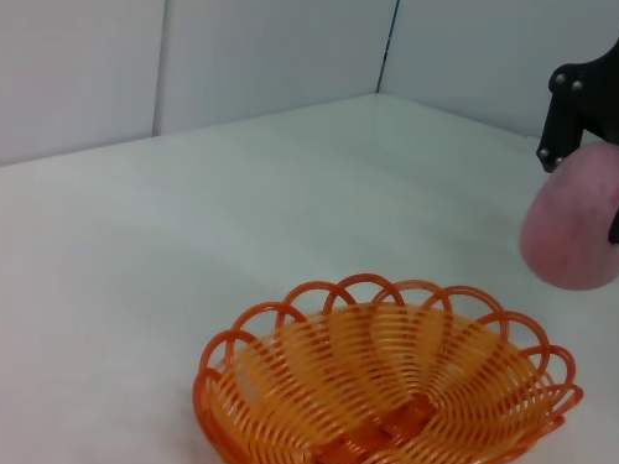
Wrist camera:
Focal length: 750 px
Query: I need to know if the point at (554,9) is closer than 1000 mm to the camera.
Result: Yes
Query: I need to know if the point at (92,392) is closer than 160 mm to the camera.
Result: No
Query: I need to know if the point at (282,274) is closer than 1000 mm to the camera.
Result: Yes
Query: I need to know if the point at (0,130) is closer than 300 mm to the camera.
Result: No
Query: I need to know if the point at (14,125) is closer than 1000 mm to the camera.
Result: Yes
Query: I need to know if the point at (333,418) is closer than 190 mm to the camera.
Result: No
